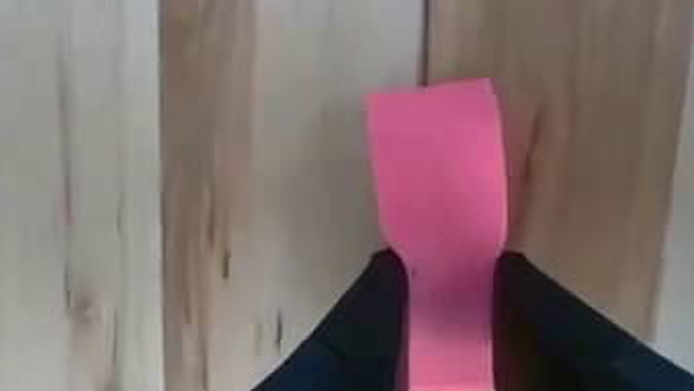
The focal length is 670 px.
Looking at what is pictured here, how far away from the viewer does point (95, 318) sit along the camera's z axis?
0.124 m

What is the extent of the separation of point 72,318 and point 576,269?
0.090 metres

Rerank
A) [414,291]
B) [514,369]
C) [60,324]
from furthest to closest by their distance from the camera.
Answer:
1. [60,324]
2. [414,291]
3. [514,369]

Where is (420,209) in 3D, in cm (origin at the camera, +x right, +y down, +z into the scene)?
(1.2, 0.2, 10.5)

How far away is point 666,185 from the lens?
0.349 feet

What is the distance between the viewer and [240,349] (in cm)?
12.2

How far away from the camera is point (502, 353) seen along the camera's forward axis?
90 millimetres

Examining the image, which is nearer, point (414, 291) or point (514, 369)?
point (514, 369)

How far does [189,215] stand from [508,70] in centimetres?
6.0

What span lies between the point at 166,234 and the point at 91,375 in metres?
0.032

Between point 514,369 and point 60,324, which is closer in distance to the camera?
point 514,369

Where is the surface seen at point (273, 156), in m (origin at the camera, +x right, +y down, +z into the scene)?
(-0.012, -0.007, 0.114)

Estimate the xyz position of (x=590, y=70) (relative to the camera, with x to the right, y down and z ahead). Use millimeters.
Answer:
(40, -20, 104)

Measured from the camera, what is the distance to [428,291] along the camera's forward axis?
105 millimetres

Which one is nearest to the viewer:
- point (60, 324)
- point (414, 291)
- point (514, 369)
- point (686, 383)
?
point (686, 383)

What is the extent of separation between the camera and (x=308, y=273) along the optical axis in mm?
117

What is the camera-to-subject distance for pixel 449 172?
0.105m

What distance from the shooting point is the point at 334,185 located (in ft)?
0.372

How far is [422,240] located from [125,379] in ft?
0.205

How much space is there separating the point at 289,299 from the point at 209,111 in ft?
0.116

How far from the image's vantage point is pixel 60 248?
122 millimetres

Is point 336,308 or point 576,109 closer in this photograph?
point 336,308
